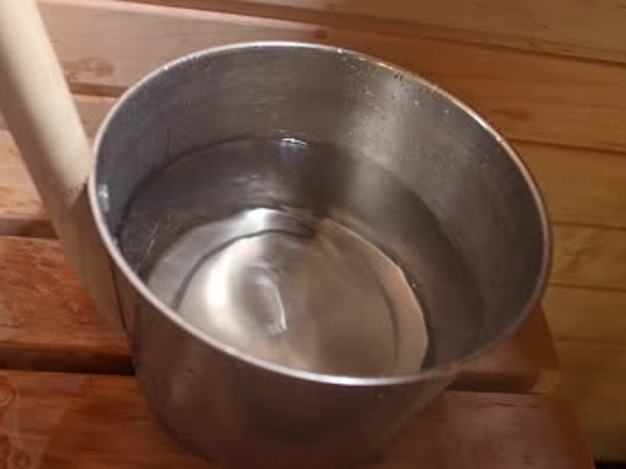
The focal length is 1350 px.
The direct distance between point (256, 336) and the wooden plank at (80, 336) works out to 103 millimeters.
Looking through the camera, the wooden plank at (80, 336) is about 780 millimeters away.
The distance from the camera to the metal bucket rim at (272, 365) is 602 millimeters.
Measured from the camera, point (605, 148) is 929 millimeters away.
